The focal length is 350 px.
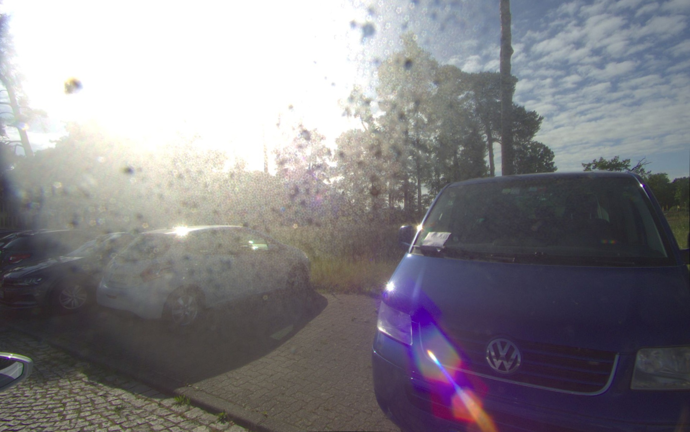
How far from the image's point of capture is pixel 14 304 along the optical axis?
20.5 feet

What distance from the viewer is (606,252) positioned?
220 centimetres

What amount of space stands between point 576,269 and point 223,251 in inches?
200

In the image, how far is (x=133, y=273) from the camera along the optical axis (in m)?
4.97

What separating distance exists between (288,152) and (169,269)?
62.6 m

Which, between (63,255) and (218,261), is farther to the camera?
(63,255)

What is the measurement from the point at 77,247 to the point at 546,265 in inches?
351

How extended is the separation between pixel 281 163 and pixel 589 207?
61.9 meters

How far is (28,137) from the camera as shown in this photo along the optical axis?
31.9 metres

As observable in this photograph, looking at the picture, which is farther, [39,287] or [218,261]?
[39,287]

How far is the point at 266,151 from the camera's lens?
3287 cm

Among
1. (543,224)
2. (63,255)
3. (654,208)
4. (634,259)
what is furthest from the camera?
(63,255)

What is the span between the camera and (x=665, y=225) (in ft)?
7.36

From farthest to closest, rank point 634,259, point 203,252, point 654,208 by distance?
point 203,252, point 654,208, point 634,259

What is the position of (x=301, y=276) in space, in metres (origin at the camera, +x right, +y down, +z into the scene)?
(-0.92, 1.09, 7.40)

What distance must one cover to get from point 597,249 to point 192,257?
16.5ft

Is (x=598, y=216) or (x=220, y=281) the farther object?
(x=220, y=281)

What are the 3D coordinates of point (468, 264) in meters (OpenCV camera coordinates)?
(0.82, 0.27, 2.36)

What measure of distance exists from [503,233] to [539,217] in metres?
1.79

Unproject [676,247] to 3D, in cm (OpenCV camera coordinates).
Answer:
(198, 14, 211)

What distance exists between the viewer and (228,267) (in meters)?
5.82

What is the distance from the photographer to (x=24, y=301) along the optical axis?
6.00 metres

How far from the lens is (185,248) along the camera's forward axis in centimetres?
537
